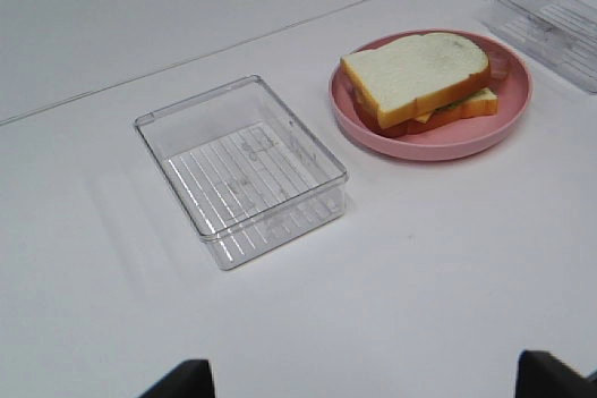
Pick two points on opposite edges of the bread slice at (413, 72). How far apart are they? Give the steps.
Actual size ≈ 13.7 cm
Edge pixels: (360, 94), (478, 47)
Size in pixels = √((478 − 360)² + (94 − 47)²) = 127 px
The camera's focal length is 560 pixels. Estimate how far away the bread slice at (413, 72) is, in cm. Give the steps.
Distance from the camera = focal length × actual size / size in pixels = 560 × 13.7 / 127 = 60.4 cm
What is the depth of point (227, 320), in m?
0.44
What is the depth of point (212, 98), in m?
0.56
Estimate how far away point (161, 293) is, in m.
0.46
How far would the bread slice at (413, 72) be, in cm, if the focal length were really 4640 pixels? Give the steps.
Distance from the camera = focal length × actual size / size in pixels = 4640 × 13.7 / 127 = 500.5 cm
